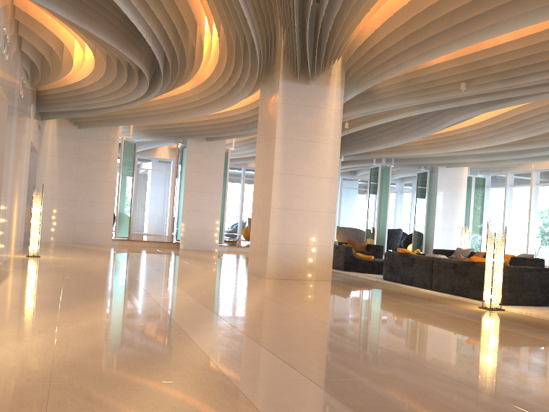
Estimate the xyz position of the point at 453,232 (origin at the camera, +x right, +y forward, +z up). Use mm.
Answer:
(6616, 23472, -975)

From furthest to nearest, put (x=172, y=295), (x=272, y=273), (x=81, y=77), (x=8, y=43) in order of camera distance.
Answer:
(x=81, y=77) > (x=272, y=273) > (x=8, y=43) > (x=172, y=295)

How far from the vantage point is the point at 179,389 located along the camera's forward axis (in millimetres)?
3519

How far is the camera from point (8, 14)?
9.30m

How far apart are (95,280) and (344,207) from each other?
73.1 feet

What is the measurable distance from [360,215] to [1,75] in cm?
2322

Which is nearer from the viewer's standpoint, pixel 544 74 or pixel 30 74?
pixel 544 74

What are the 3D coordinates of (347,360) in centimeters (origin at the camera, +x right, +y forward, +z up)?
(53, 460, -112)

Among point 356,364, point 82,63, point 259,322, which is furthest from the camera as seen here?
point 82,63

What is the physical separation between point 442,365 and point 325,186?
7.20m

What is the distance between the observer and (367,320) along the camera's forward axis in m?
6.75

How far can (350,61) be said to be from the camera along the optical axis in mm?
11379

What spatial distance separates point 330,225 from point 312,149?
1.43 metres

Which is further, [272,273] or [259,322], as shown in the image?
[272,273]

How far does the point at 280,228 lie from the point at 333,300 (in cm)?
309

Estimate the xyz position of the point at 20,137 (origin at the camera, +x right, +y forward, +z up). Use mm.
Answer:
(-4967, 12727, 1335)

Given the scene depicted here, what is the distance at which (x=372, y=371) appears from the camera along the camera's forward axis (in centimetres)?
426

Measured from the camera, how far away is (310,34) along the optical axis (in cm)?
1011

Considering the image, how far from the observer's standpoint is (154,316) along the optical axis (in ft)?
20.0

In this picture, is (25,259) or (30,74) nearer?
(25,259)

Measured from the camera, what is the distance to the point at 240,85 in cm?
1292

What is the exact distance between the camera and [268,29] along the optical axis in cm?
958

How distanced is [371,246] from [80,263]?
966cm
